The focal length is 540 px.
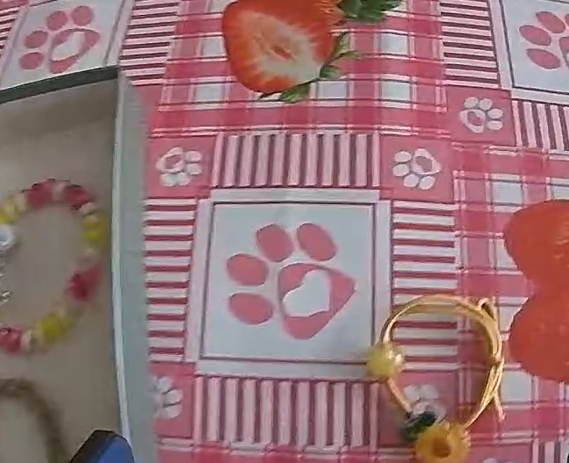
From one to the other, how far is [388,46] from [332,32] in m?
0.027

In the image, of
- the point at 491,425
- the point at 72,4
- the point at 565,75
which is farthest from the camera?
the point at 72,4

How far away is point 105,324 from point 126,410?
4.8 cm

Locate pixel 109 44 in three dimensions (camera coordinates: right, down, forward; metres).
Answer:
(-0.089, -0.094, 0.252)

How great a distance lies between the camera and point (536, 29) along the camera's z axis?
235 mm

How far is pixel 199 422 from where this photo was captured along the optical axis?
19.2 centimetres

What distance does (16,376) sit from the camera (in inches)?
7.77

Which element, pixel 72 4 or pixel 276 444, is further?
pixel 72 4

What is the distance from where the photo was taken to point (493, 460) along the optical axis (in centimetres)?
17.7

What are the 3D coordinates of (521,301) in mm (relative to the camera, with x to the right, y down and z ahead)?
(92, 26, 195)

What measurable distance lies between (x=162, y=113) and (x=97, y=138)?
3.1 centimetres

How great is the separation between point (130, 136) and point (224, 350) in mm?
89

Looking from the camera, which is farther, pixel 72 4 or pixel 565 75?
pixel 72 4

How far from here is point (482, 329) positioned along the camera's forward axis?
193mm

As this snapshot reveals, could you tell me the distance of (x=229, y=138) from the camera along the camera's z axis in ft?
0.749

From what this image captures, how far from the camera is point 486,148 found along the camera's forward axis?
0.711 ft

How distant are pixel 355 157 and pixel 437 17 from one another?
0.088 meters

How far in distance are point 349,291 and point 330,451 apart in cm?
6.0

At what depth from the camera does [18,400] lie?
194 millimetres

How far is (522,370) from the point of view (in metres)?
0.187

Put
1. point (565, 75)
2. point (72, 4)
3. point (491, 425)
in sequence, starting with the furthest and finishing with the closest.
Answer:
point (72, 4) → point (565, 75) → point (491, 425)

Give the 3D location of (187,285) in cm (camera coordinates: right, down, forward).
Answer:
(-3.8, 2.0, 20.9)

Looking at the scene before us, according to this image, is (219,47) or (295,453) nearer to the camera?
(295,453)
